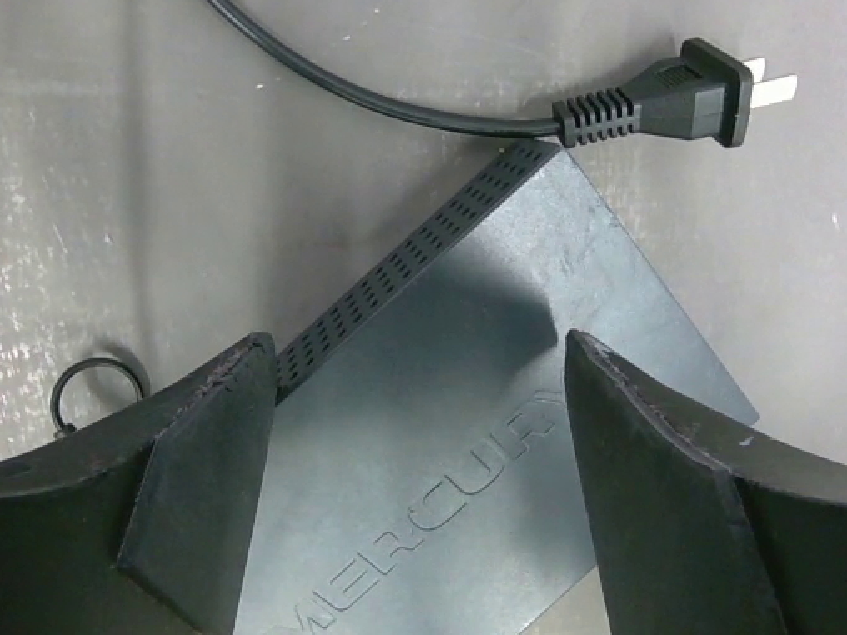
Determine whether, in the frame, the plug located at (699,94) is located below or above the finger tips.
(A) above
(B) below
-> A
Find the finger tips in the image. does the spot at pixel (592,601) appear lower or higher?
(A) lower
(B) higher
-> A
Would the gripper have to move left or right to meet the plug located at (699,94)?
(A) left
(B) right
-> B
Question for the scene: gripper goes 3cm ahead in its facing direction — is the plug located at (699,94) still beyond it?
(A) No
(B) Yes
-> B
